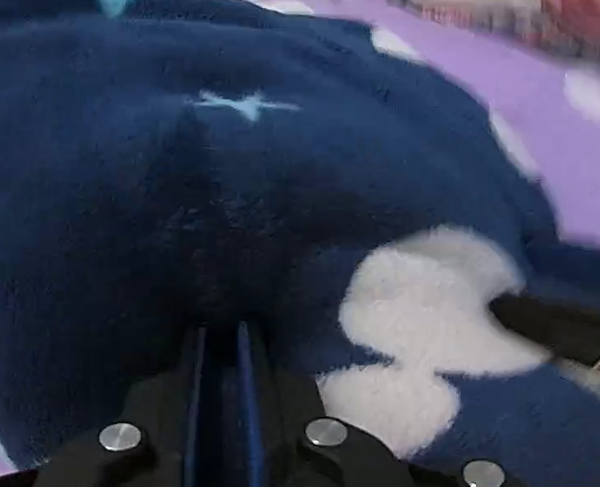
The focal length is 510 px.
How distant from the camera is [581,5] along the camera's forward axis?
1.129 ft

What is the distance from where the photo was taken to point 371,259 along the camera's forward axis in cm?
11.8

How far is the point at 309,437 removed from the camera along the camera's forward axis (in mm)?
79

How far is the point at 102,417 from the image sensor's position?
0.329 feet

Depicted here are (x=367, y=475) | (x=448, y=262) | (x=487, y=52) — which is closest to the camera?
(x=367, y=475)

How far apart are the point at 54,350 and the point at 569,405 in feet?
0.370

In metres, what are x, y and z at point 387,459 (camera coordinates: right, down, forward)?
(0.015, 0.034, 0.075)

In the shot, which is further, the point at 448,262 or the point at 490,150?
the point at 490,150

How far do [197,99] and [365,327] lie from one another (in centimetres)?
6.8

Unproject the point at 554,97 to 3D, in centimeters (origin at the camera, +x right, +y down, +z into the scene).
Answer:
(19.0, -10.1, 33.0)

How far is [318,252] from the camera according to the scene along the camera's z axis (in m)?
0.117

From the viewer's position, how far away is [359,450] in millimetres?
77

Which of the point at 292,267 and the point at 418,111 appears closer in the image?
the point at 292,267

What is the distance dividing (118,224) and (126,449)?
0.051 metres

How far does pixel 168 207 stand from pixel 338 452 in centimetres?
6.2

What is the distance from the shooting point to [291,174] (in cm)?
11.6

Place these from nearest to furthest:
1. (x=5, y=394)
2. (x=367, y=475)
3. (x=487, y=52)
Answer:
(x=367, y=475) → (x=5, y=394) → (x=487, y=52)

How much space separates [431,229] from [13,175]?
0.104 m

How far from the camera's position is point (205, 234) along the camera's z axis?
0.357 feet

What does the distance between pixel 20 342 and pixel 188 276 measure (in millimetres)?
42

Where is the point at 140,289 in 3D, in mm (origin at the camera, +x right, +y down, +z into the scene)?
(-34, 10, 105)

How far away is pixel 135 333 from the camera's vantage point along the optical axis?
104mm

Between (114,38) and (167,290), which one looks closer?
(167,290)
